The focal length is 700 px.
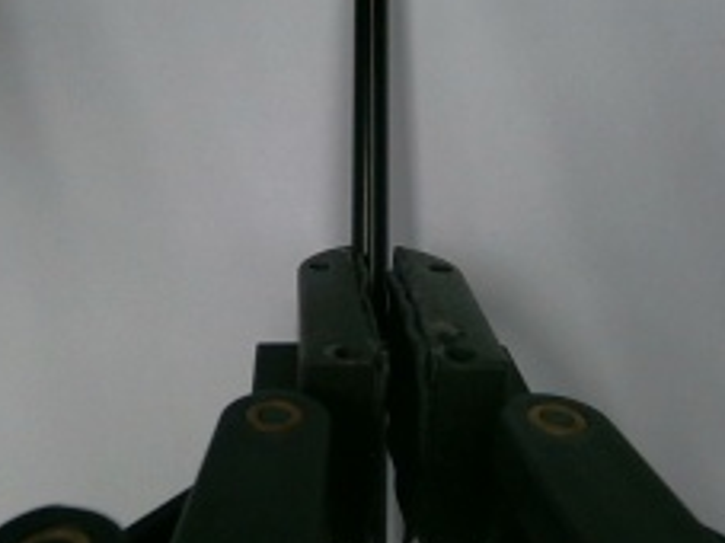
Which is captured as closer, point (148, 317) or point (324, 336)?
point (324, 336)

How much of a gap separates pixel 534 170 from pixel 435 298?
4.5cm

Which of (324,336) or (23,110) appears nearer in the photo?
(324,336)

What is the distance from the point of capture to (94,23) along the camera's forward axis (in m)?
0.128

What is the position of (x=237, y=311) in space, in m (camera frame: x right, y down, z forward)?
(-0.022, 0.007, 0.124)

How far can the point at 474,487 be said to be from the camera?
7.5cm

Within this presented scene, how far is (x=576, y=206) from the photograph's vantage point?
121 millimetres

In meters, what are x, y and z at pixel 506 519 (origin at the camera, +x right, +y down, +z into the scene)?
(0.014, 0.024, 0.071)

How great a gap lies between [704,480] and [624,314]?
1.14 inches

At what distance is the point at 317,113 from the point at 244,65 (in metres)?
0.017

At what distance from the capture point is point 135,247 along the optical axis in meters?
0.125

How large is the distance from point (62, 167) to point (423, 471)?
3.63 inches

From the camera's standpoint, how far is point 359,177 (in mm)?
120

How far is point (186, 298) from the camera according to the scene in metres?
0.124

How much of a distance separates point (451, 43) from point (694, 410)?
0.074m

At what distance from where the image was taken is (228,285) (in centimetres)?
12.4

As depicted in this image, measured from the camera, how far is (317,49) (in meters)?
0.125

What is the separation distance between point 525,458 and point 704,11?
0.093 m

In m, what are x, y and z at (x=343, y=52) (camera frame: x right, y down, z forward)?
(-0.004, -0.040, 0.125)

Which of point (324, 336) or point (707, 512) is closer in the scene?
point (324, 336)

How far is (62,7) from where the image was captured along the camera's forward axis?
0.129 m
